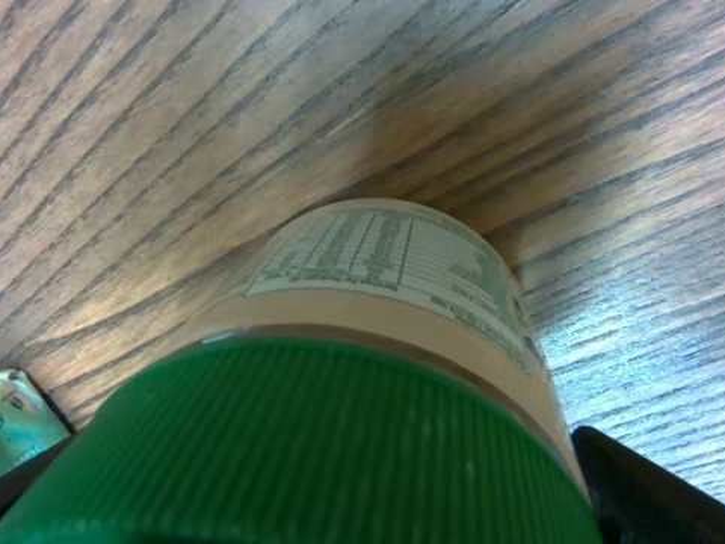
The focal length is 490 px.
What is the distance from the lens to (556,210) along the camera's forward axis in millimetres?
103

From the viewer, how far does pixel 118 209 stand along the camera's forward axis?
0.118 meters

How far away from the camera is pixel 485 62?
9.4 cm

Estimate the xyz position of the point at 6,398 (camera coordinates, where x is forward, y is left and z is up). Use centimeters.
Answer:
(13.6, 10.1, -3.6)

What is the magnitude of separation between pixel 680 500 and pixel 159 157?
0.377 ft

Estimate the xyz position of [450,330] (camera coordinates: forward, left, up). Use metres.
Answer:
(0.069, -0.012, -0.008)

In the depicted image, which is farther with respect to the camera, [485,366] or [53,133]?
[53,133]

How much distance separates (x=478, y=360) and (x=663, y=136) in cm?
6.3

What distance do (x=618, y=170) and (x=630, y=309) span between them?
32 millimetres

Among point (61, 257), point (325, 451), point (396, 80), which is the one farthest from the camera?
point (61, 257)

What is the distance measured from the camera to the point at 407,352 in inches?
2.45

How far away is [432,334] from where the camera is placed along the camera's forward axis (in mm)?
67

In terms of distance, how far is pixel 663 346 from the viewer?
0.363ft

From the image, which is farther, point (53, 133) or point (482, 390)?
point (53, 133)

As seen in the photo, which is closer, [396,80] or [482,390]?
[482,390]

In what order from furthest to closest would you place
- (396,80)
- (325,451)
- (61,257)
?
(61,257) > (396,80) > (325,451)

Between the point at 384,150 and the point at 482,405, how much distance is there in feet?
0.199

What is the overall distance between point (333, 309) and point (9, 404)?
12.1cm

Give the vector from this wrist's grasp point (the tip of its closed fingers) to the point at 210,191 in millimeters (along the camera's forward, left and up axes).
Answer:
(18, 34, 53)

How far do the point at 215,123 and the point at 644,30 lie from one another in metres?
0.086

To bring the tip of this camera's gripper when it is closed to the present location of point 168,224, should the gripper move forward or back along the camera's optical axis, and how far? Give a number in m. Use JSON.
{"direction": "forward", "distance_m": 0.023}

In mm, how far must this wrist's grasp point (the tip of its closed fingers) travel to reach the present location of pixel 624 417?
70

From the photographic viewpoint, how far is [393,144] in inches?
4.03

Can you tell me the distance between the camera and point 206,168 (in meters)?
0.111

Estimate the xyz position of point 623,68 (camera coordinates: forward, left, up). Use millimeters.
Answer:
(91, -48, 38)

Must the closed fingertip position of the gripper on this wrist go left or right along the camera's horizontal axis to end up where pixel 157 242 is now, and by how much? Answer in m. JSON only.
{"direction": "left", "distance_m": 0.049}

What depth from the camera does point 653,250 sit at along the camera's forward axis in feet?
0.337
